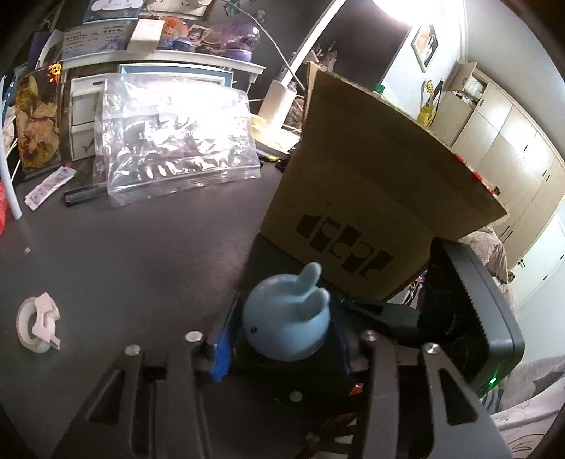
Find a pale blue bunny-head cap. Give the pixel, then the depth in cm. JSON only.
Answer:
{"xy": [286, 317], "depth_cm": 9.0}

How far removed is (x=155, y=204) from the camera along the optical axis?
0.20m

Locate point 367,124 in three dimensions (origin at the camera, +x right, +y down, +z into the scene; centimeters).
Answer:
(5.1, -6.8, 11.0)

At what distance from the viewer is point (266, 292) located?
9.8cm

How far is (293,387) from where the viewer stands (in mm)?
133

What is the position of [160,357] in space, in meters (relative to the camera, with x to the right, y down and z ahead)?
(-0.049, 0.048, 0.068)

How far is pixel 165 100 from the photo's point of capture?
0.659 ft

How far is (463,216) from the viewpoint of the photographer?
0.345 ft

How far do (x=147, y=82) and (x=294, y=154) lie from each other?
0.721ft

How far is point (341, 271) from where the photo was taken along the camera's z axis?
20.7cm

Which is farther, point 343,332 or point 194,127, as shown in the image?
point 194,127

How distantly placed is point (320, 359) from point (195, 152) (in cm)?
26.4

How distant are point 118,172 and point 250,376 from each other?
22.6 centimetres

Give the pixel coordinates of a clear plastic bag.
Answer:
(177, 141)

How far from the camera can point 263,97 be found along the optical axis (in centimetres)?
44.9

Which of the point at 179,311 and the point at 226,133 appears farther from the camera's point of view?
the point at 226,133

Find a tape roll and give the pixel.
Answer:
(35,328)

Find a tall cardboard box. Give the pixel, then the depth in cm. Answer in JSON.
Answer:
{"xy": [370, 176], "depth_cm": 13.8}

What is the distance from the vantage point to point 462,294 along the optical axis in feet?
0.23

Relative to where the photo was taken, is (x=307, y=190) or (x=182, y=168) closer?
(x=307, y=190)

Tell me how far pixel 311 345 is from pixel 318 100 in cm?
13.9
